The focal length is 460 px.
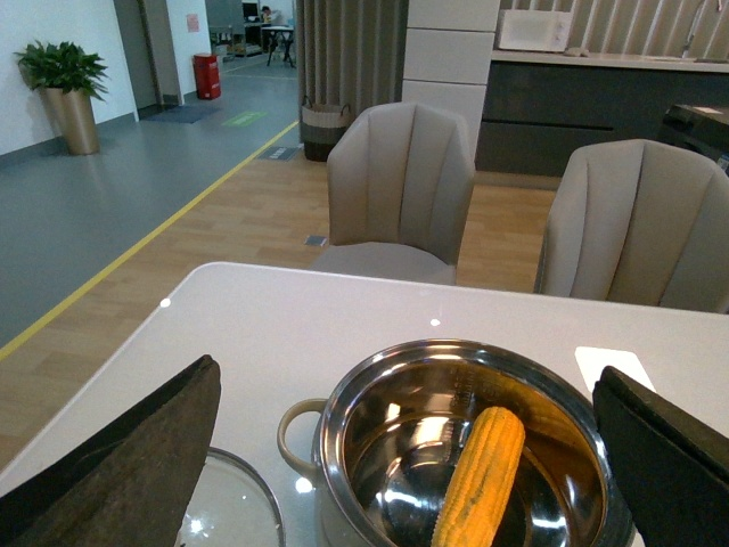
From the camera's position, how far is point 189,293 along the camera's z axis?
0.78 metres

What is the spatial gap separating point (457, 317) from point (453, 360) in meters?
0.31

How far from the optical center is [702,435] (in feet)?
0.25

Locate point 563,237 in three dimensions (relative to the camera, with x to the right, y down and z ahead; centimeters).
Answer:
(48.2, -10.3, 109.1)

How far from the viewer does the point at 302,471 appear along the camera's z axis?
1.161 ft

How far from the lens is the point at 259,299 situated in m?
0.77

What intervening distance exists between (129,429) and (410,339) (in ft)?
2.06

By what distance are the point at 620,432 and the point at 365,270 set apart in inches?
53.20

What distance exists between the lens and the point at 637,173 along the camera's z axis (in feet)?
3.65

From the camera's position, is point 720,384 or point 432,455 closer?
point 432,455

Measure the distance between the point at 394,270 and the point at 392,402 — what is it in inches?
40.24

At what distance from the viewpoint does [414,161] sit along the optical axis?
1483mm

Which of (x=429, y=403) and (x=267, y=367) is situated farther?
(x=267, y=367)

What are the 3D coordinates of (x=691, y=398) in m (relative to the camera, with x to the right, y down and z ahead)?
(0.441, 0.158, 0.604)

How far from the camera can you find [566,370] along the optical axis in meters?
0.64

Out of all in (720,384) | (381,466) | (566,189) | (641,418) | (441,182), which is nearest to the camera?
(641,418)

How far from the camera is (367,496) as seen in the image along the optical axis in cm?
40.6
